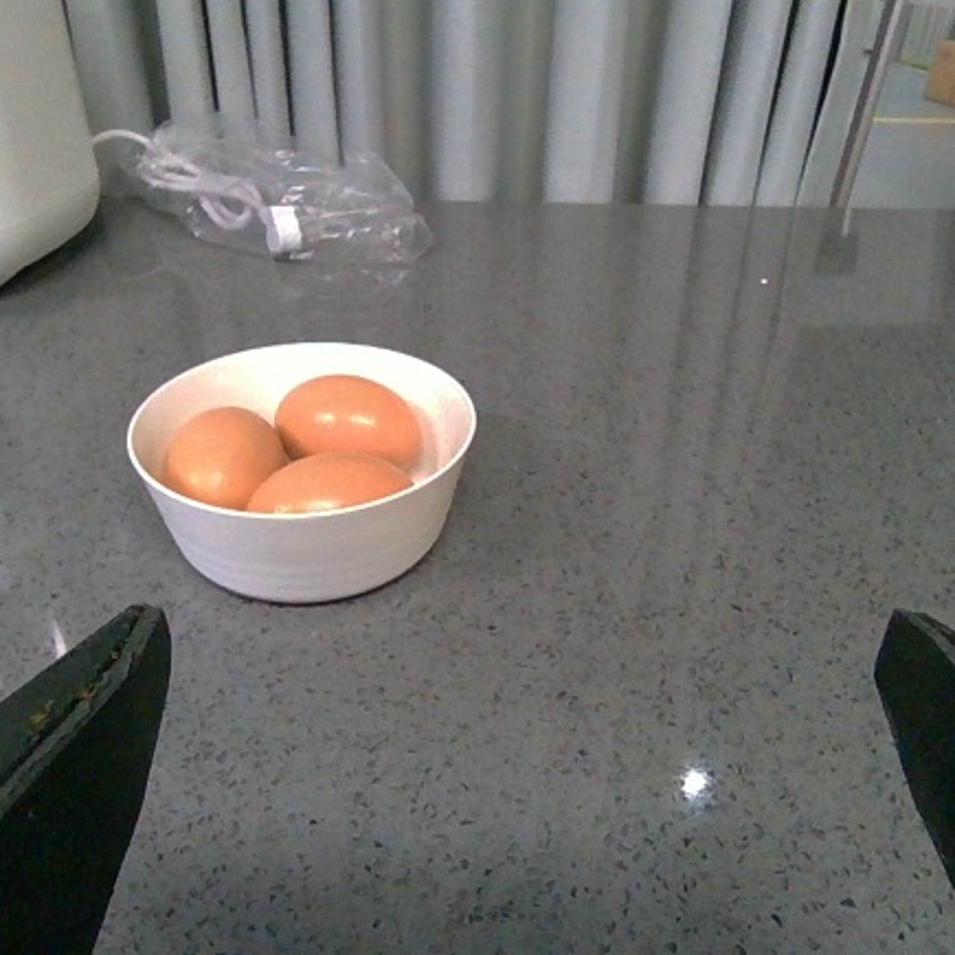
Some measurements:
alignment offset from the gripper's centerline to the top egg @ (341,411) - Left by 5 cm, down by 9 cm.
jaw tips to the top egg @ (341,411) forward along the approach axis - 21 cm.
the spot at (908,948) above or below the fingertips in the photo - Below.
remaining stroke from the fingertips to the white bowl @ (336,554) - 14 cm.
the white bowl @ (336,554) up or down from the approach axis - Down.
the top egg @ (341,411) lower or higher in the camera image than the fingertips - Higher.
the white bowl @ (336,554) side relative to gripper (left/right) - Left.
